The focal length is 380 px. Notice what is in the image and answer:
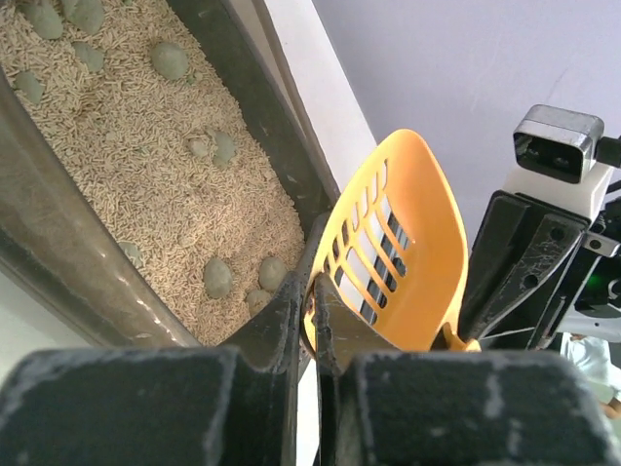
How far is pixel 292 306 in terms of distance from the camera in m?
0.105

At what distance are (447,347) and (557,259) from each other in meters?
0.086

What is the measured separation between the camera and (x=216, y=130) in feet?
1.162

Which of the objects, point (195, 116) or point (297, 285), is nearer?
point (297, 285)

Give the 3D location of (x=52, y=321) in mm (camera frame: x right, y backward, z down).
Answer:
(-167, -243, 57)

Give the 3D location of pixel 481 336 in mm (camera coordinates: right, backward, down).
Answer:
(114, -251, 69)

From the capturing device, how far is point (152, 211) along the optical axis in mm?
289

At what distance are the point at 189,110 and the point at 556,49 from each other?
57.2 centimetres

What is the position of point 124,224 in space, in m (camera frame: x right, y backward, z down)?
(-0.133, -0.270, -0.006)

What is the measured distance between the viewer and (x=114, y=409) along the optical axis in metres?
0.031

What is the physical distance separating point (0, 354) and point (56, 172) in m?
0.135

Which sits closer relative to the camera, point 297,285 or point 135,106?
point 297,285

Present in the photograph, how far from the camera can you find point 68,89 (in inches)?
9.74

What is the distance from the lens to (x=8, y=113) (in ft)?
0.471

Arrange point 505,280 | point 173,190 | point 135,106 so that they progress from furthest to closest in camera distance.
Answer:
point 173,190 → point 135,106 → point 505,280

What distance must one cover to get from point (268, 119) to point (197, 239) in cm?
14.0

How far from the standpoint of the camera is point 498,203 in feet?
0.811

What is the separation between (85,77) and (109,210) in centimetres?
9.1

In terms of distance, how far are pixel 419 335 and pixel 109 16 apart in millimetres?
302

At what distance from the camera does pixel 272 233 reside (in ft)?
1.334

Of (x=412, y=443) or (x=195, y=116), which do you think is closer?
(x=412, y=443)

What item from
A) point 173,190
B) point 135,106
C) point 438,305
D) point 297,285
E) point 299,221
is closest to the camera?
point 297,285

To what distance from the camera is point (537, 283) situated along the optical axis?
0.233 metres
